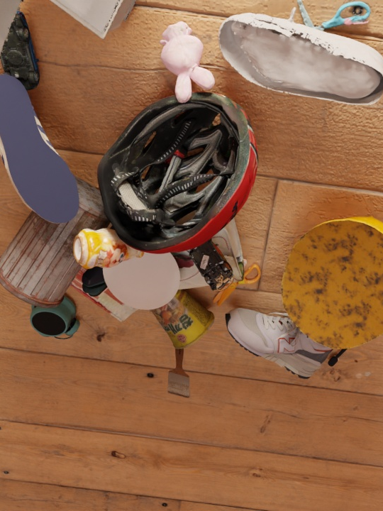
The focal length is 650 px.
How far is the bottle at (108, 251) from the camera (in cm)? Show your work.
Edges: (74, 257), (144, 252)
Physical size across the view ≈ 11.1 cm
Apparent size = √((144 − 74)² + (257 − 252)²) = 70 px
Distance from the camera = focal length × physical size / apparent size = 650 × 11.1 / 70 = 103.1 cm
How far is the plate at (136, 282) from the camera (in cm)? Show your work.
Edges: (104, 278), (180, 278)
Physical size across the view ≈ 12.9 cm
Apparent size = 180 − 104 = 76 px
Distance from the camera = focal length × physical size / apparent size = 650 × 12.9 / 76 = 110.3 cm
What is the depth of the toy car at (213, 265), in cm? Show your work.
Edges: (199, 246), (226, 286)
Physical size across the view ≈ 7.8 cm
Apparent size = √((226 − 199)² + (286 − 246)²) = 48 px
Distance from the camera = focal length × physical size / apparent size = 650 × 7.8 / 48 = 105.6 cm
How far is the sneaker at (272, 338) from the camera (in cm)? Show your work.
Edges: (226, 313), (325, 361)
Physical size across the view ≈ 21.0 cm
Apparent size = √((325 − 226)² + (361 − 313)²) = 110 px
Distance from the camera = focal length × physical size / apparent size = 650 × 21.0 / 110 = 124.1 cm
